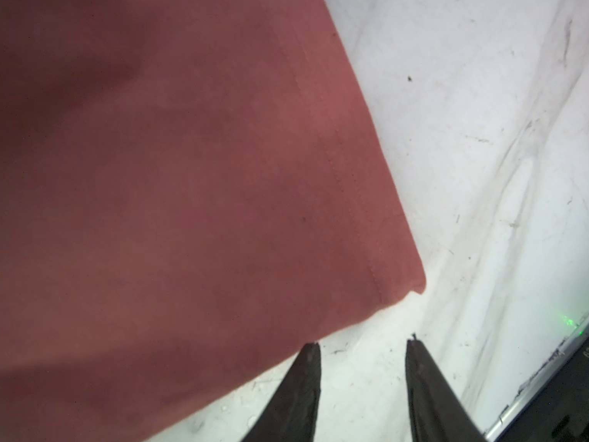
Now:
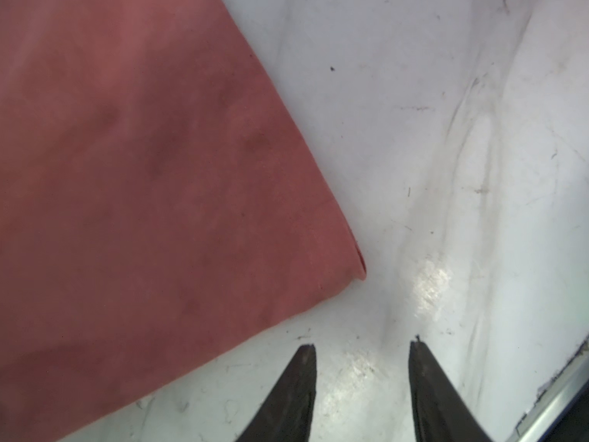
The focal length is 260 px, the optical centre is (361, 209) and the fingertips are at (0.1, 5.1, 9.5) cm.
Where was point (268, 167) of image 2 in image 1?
[338, 170]
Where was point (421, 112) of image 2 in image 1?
[482, 144]
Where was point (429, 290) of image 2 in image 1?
[458, 308]
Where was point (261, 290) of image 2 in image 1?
[315, 300]
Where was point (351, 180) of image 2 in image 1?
[409, 200]
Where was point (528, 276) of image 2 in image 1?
[532, 299]
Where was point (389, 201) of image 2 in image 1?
[439, 225]
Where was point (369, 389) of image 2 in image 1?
[393, 395]
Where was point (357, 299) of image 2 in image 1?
[396, 316]
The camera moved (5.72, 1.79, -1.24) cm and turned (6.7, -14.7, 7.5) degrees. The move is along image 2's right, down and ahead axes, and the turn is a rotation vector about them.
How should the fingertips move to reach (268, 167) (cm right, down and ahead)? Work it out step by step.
In image 1: (338, 170)
Lens distortion: small
With the camera's turn undone = (338, 170) rotated by (-6.7, 14.7, -7.5) degrees = (402, 200)
Parallax in x = 402 − 268 = 134 px
Pixels from centre = 402 − 361 = 41 px
Depth = (focal length × move right − pixels from centre × move ahead) / parallax = (260 × 5.72 − 41 × (-1.24)) / 134 = (1487.2 − (-50.84)) / 134 = 1538.04 / 134 = 11.5 cm
Right of the camera = (x − centre x) × depth / focal length = (268 − 361) × 11.5 / 260 = -4.1 cm
Down from the camera = (y − centre y) × depth / focal length = (167 − 209) × 11.5 / 260 = -1.9 cm
From the fingertips = (right, down, depth) − fingertips = (-4.1, -1.9, 11.5) − (0.1, 5.1, 9.5) = (-4.2, -7.0, 2.0) cm
Would closing now pinch that exact spot? no
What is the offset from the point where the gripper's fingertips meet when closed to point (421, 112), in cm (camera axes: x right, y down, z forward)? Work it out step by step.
In image 1: (482, 144)
Lens distortion: small
With the camera's turn undone = (482, 144) rotated by (-6.7, 14.7, -7.5) degrees = (561, 146)
Parallax in x = 561 − 421 = 140 px
Pixels from centre = 561 − 361 = 200 px
Depth = (focal length × move right − pixels from centre × move ahead) / parallax = (260 × 5.72 − 200 × (-1.24)) / 140 = (1487.2 − (-248)) / 140 = 1735.2 / 140 = 12.4 cm
Right of the camera ≈ 2.9 cm
Down from the camera ≈ -4.3 cm
From the fingertips = (right, down, depth) − fingertips = (2.9, -4.3, 12.4) − (0.1, 5.1, 9.5) = (2.8, -9.4, 2.9) cm
Would closing now pinch that exact spot? no
